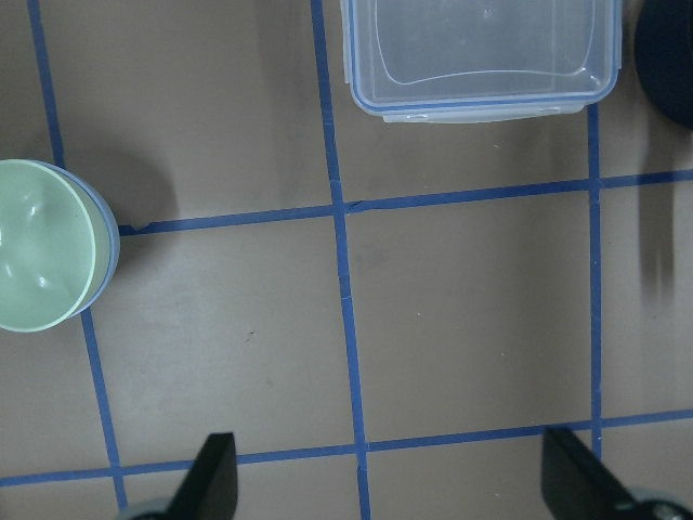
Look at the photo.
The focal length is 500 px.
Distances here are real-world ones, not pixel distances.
need distance point (269, 459) to point (29, 146)
Answer:
0.372 metres
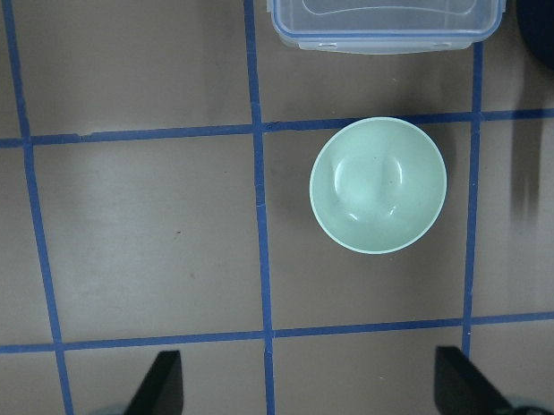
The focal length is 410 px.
need distance point (336, 146) to point (254, 144)
Answer:
0.089 metres
